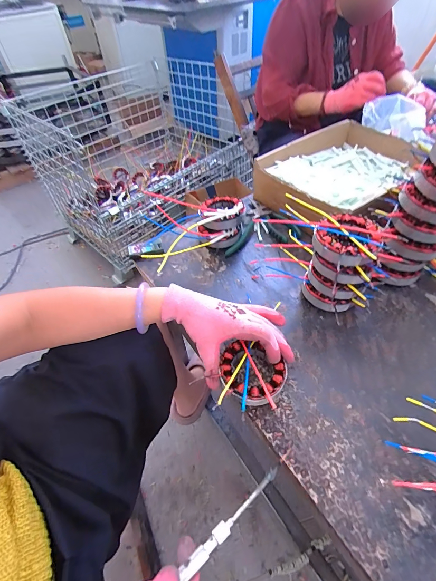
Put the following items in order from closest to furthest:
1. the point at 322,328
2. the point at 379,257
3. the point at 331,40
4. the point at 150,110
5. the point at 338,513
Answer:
1. the point at 338,513
2. the point at 379,257
3. the point at 322,328
4. the point at 331,40
5. the point at 150,110

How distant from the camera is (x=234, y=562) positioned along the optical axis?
2.259ft

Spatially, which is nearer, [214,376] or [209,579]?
[214,376]

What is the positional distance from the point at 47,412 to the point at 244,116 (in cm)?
122.4

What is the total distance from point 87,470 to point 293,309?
1.257 ft

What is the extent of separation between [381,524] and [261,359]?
212 mm

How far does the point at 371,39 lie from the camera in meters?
0.939

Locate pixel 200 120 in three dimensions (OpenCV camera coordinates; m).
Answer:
(-0.084, -0.828, 1.453)

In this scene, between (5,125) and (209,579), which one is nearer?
(209,579)

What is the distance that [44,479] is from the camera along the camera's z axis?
369mm

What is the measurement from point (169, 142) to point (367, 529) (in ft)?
6.206

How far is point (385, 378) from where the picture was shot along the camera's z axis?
0.401m

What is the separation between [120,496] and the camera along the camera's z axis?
0.437 metres

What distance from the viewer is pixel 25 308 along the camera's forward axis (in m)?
0.347

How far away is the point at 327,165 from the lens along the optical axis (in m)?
0.692

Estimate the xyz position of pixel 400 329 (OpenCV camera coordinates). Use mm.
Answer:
(277, 59, 451)

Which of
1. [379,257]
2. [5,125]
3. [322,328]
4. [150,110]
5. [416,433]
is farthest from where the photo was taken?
[5,125]

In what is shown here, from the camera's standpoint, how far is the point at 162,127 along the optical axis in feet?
5.627

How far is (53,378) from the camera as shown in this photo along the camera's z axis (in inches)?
15.83

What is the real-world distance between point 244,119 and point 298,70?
328mm

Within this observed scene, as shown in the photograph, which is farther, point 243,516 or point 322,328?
point 243,516

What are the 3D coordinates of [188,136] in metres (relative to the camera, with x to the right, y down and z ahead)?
(-0.149, -0.785, 1.519)

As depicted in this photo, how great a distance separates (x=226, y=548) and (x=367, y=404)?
604 millimetres
